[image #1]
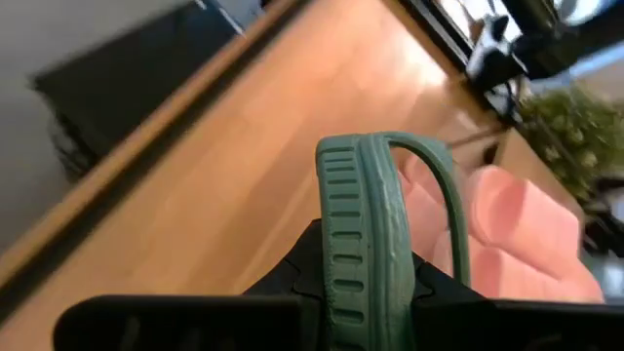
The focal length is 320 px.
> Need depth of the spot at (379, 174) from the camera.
3.1 in
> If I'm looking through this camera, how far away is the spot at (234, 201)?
14.7 in
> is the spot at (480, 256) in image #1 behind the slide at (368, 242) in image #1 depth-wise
yes
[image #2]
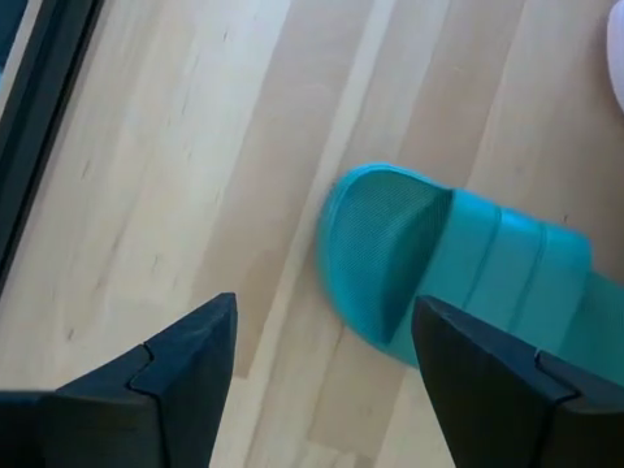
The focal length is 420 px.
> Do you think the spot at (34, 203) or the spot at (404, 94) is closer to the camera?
the spot at (34, 203)
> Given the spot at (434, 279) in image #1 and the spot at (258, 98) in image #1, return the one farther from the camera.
the spot at (258, 98) in image #1
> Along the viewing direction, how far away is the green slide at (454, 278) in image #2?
8.8 in
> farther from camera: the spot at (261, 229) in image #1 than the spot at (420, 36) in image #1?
no
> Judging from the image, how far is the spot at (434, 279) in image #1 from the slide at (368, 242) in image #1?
0.6 in
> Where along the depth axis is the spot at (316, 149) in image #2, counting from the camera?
10.1 in
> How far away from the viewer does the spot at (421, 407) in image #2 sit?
10.6 in
